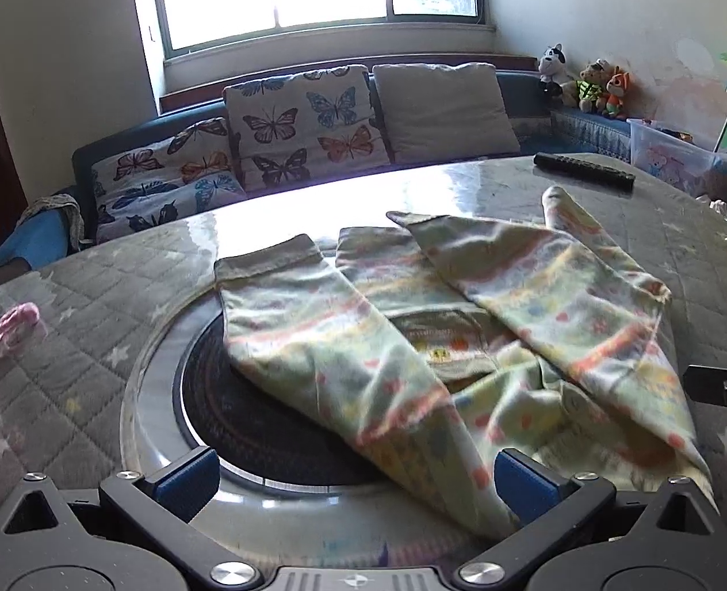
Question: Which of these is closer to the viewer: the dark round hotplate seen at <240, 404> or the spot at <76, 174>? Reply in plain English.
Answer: Between the dark round hotplate seen at <240, 404> and the spot at <76, 174>, the lens is nearest to the dark round hotplate seen at <240, 404>.

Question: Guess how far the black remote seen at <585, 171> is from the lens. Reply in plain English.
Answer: The distance between the lens and the black remote seen at <585, 171> is 56.8 centimetres.

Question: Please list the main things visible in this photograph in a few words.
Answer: Patterned garment, table, sofa, cushions, stuffed toys, plastic bin, window

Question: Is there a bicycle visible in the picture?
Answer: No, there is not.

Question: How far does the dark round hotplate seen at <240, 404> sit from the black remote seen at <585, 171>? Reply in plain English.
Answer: The black remote seen at <585, 171> and the dark round hotplate seen at <240, 404> sit about 58.0 centimetres from each other.

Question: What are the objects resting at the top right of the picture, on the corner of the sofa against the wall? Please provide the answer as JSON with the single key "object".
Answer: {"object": "stuffed toys"}

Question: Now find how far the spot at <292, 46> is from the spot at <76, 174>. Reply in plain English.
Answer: The straight-line distance between the spot at <76, 174> and the spot at <292, 46> is 141.2 centimetres.

